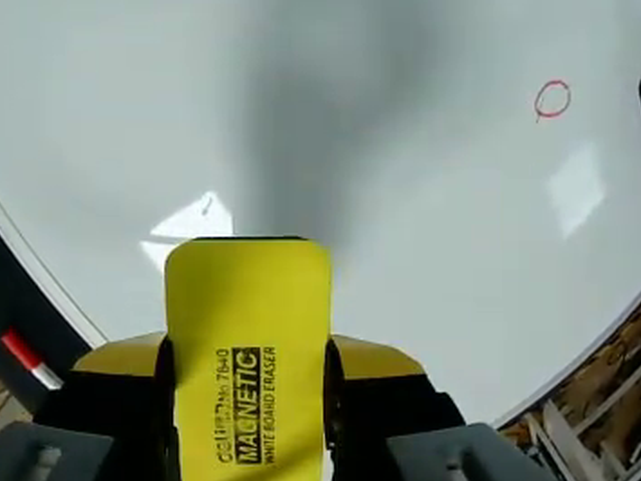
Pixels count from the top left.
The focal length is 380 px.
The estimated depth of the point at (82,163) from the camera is 18.6 cm.
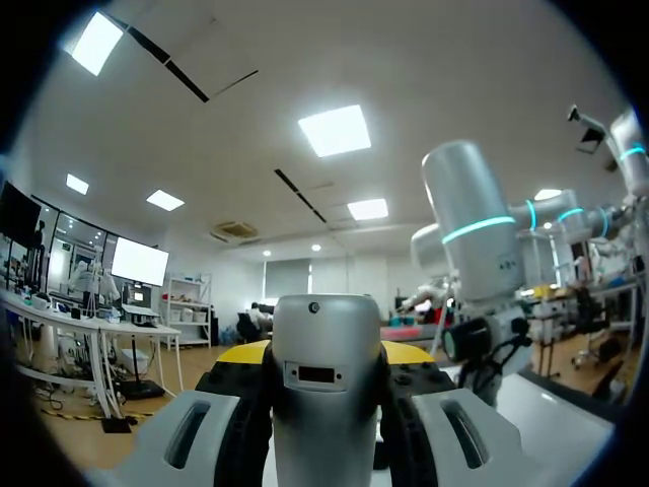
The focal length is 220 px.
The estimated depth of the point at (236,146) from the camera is 202.6 cm.
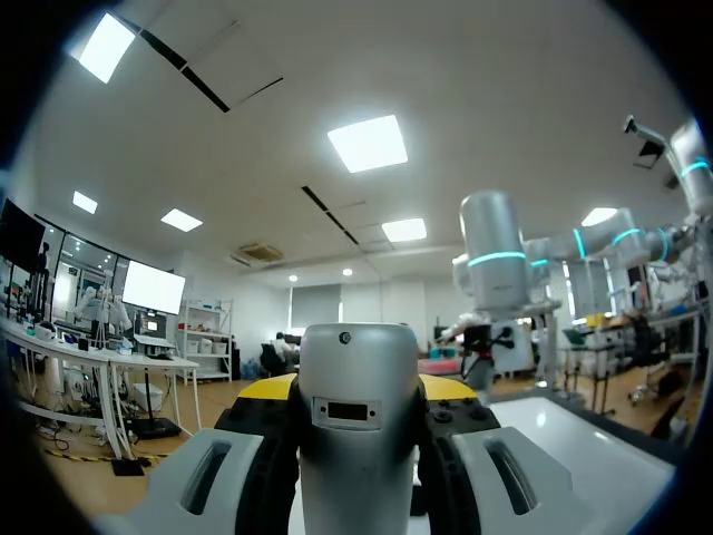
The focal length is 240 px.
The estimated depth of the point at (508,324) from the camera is 28.7 cm.
